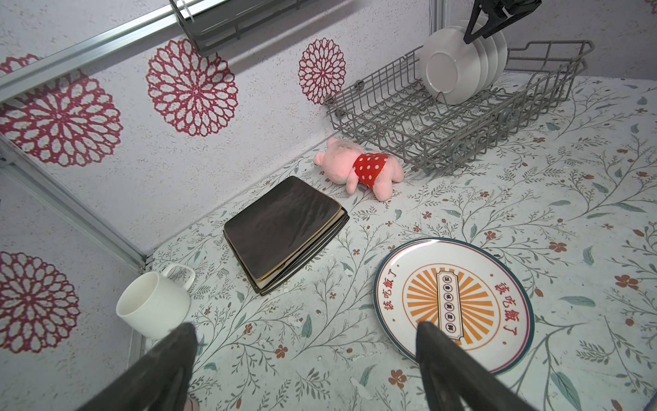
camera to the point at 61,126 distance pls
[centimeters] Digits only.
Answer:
49.4
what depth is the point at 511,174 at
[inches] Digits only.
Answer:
16.7
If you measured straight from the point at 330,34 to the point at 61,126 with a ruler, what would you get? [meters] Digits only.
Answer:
0.697
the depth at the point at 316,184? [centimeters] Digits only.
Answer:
60.9
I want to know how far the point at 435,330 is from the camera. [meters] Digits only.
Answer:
0.083
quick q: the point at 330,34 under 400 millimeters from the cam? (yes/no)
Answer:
No
